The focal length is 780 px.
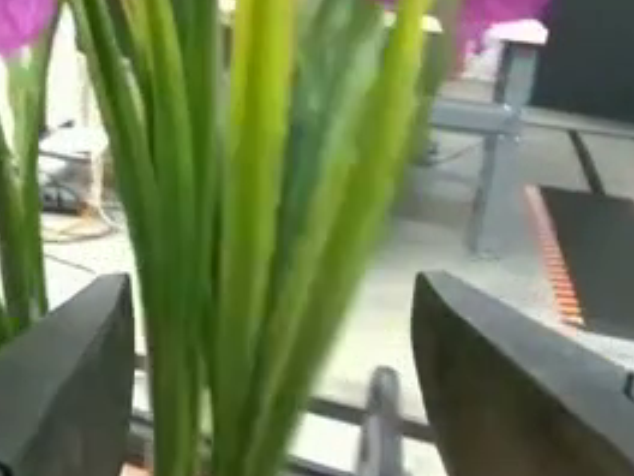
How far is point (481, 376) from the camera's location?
0.088 m

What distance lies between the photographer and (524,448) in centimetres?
8.0

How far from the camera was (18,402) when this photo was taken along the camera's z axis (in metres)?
0.065

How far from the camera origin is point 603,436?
6.8 centimetres

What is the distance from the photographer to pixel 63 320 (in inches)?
3.31

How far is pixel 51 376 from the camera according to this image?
0.231 feet

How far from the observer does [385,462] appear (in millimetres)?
375

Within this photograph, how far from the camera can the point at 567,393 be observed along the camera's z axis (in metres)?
0.075

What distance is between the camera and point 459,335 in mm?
93
